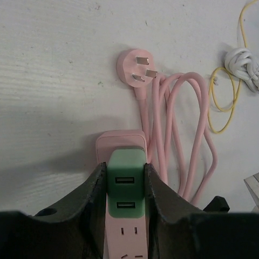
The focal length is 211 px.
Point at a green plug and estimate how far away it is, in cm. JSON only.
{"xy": [124, 180], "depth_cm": 13.5}
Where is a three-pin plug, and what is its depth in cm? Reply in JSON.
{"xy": [136, 67], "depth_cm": 21.2}
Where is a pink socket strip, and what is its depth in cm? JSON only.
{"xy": [121, 141], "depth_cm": 17.1}
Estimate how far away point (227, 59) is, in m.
0.321
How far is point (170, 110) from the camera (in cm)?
24.6
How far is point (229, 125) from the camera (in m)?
0.376
